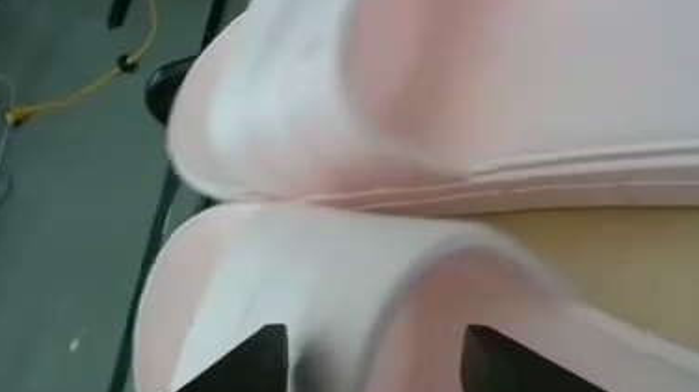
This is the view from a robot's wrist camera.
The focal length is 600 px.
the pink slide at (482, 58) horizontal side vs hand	right
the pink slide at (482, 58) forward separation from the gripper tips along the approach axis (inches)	3.7
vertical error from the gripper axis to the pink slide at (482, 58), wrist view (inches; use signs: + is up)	1.9
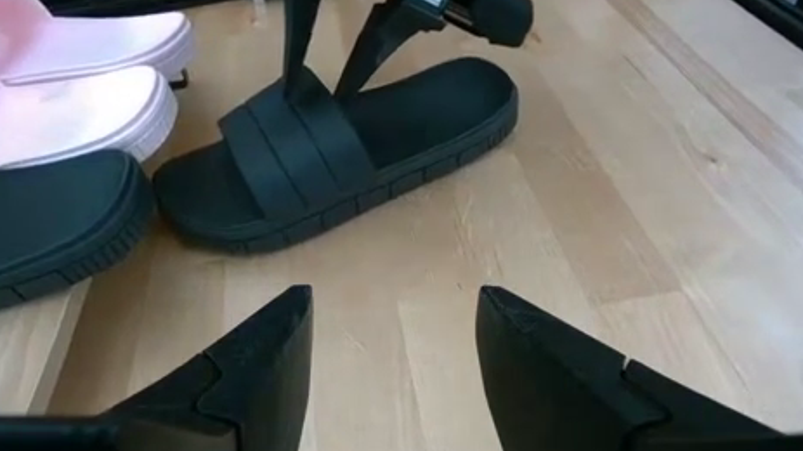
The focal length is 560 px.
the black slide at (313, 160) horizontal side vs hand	left
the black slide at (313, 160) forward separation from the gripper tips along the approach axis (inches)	8.1
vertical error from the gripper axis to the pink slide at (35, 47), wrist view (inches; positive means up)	1.2
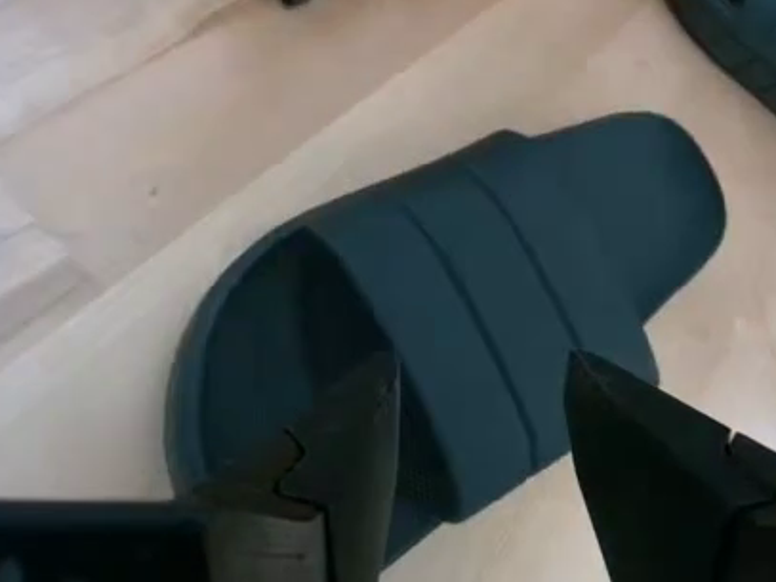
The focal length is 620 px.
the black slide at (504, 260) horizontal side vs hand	right
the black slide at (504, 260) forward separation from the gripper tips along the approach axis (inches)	2.4
